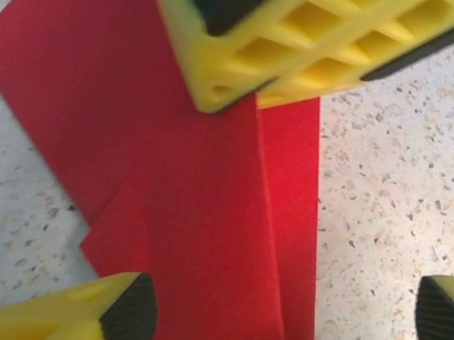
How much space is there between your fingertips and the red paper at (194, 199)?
3.5cm.
